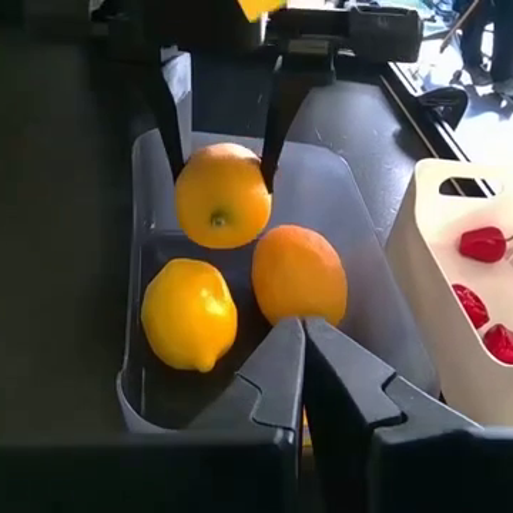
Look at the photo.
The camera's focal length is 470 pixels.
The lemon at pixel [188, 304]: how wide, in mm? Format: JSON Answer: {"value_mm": 51}
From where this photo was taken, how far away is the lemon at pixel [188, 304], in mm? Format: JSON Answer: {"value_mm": 241}
